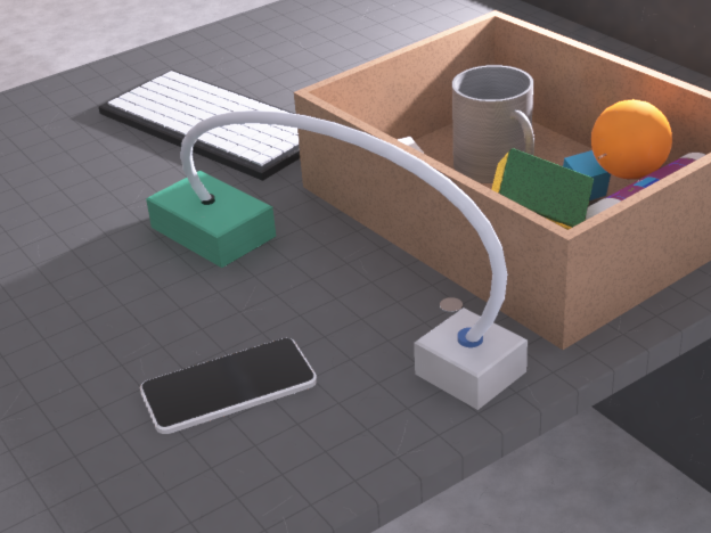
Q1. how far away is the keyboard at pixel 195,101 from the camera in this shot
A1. 149.0 centimeters.

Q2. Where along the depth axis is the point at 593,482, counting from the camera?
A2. 183.5 centimeters.

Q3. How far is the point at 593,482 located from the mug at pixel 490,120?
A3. 79.1 centimeters.

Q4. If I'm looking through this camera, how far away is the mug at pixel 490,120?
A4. 126.0 centimeters.

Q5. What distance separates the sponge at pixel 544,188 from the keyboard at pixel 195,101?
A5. 55.6 centimeters.

